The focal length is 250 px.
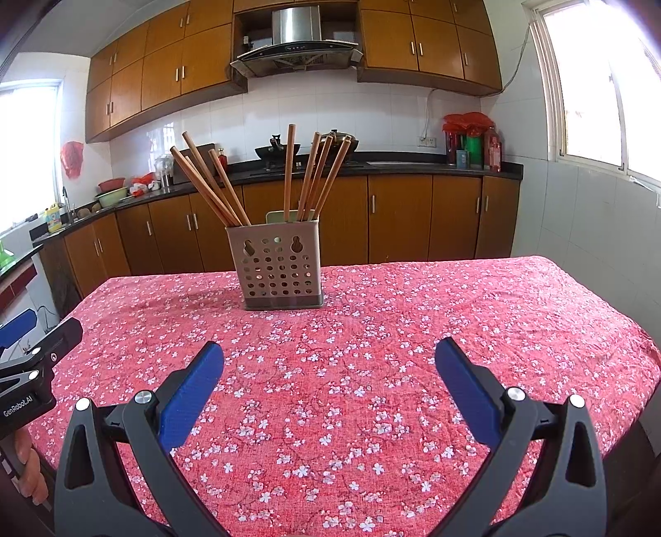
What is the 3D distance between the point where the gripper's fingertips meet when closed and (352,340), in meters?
0.206

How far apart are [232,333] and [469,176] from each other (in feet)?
5.435

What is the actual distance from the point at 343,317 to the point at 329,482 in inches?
9.59

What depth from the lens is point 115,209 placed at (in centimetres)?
143.4

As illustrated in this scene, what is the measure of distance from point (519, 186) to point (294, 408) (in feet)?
6.591

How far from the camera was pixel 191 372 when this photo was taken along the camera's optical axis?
0.081 meters

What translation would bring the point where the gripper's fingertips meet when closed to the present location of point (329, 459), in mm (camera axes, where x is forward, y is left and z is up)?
(49, 1, -131)

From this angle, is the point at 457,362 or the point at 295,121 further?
the point at 295,121

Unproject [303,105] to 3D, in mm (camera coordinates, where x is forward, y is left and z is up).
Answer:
(1714, 208, 1288)

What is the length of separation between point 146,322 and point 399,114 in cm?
213.1

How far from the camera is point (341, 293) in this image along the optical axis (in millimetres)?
436

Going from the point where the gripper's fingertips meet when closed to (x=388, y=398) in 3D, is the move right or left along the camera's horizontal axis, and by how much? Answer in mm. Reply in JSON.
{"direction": "right", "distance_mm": 60}

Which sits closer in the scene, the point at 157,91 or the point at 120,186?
the point at 157,91

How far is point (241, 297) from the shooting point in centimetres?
43.8

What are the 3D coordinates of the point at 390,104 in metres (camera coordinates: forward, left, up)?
(1.710, -0.490, 1.326)

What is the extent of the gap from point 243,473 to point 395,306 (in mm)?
318

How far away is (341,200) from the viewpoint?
4.898 ft

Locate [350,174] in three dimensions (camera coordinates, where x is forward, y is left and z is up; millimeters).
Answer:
(1425, -121, 555)

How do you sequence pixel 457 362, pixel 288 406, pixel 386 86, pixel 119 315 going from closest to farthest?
pixel 457 362 < pixel 288 406 < pixel 119 315 < pixel 386 86

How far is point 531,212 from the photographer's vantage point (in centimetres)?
135.3

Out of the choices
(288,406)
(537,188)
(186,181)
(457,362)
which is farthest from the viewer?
(186,181)

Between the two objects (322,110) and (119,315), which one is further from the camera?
(322,110)

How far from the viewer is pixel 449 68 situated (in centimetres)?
125.7

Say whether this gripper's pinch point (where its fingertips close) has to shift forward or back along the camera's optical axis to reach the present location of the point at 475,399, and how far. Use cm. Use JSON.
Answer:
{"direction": "back", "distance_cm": 6.0}

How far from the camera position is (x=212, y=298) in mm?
430

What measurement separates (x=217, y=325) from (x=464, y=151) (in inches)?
78.61

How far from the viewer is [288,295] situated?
0.392 metres
